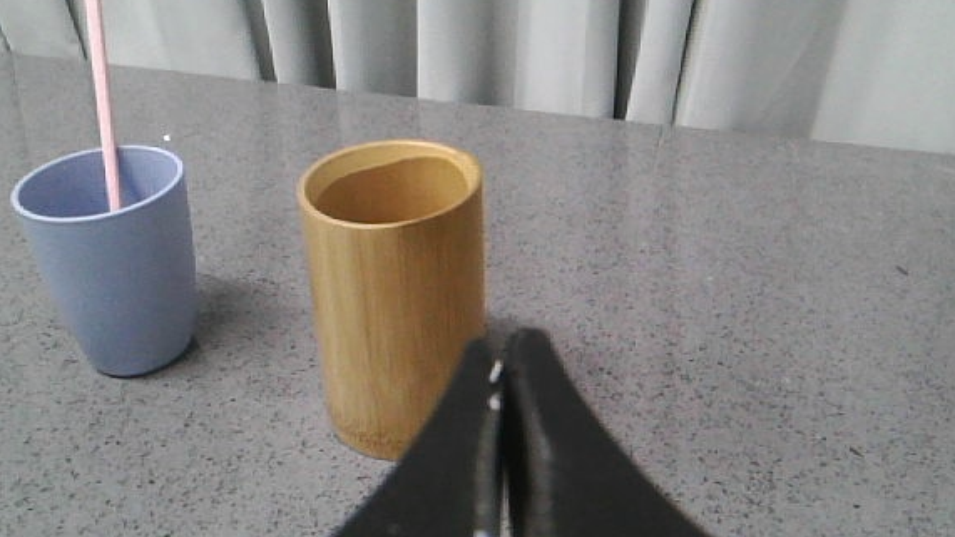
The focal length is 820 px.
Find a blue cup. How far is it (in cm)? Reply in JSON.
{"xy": [109, 260], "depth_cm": 39.1}
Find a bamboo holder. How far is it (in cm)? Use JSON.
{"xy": [392, 293], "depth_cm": 33.9}
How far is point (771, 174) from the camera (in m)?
0.641
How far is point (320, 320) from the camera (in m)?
0.367
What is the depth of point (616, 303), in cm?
49.4
